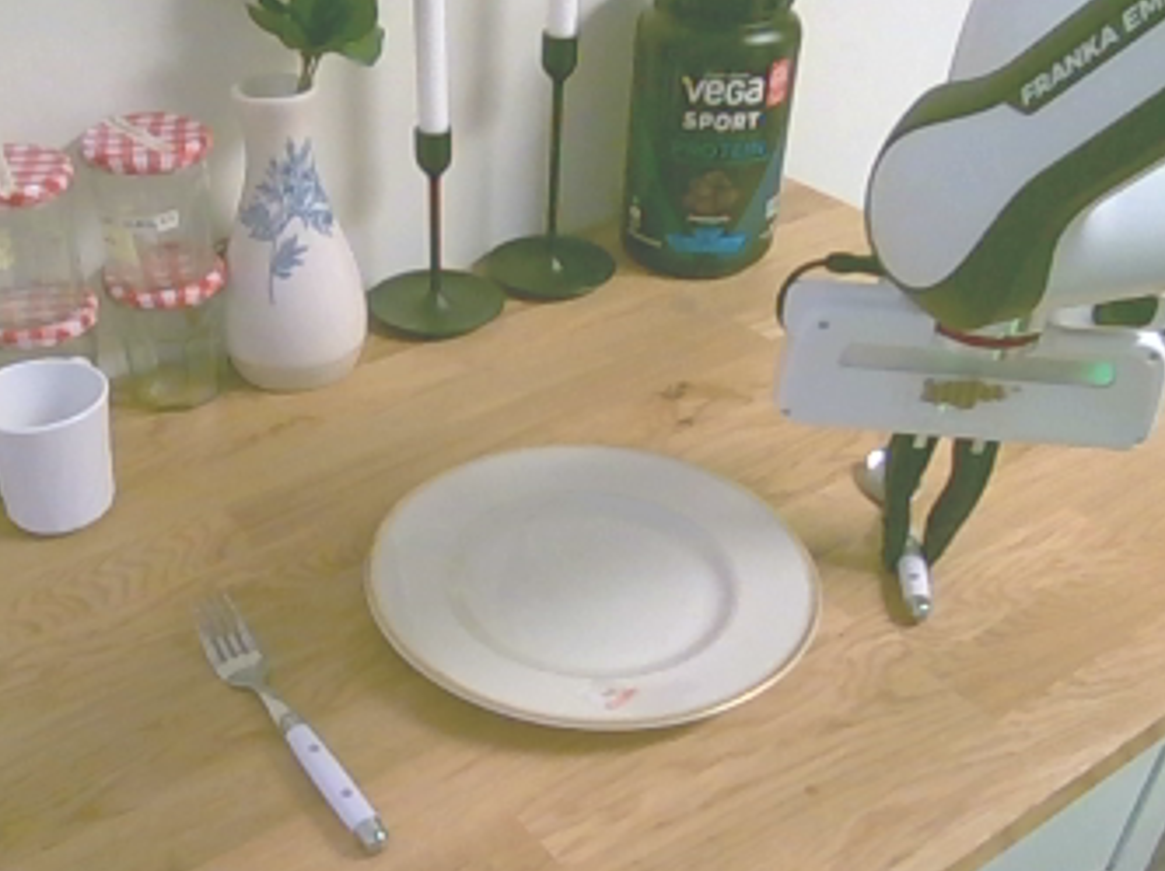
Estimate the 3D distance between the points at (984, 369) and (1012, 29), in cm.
18.3
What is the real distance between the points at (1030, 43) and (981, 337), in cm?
15.2
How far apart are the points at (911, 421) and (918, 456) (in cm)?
2.9
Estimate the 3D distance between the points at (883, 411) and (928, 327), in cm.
5.4
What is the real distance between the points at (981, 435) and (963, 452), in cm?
1.7
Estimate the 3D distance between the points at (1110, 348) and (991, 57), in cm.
16.8
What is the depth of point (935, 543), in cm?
80.2
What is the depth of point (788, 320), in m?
0.74
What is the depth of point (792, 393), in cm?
75.3
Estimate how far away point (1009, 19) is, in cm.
61.4
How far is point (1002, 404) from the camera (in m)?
0.73
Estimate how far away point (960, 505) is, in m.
0.78
